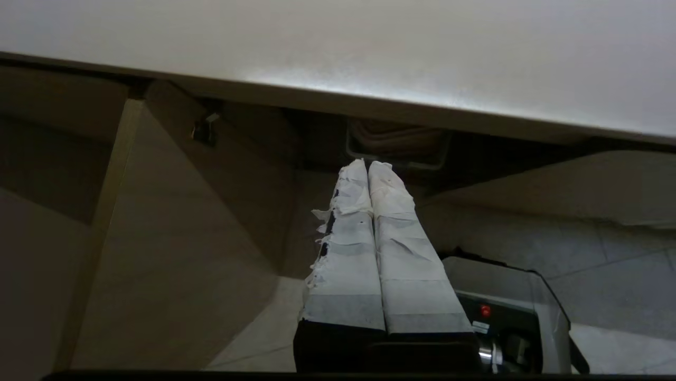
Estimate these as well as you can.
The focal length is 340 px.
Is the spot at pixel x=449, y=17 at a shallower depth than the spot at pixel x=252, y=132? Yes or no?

yes

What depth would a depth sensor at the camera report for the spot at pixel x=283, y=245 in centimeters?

107.3

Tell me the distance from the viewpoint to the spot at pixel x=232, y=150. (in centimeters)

51.6

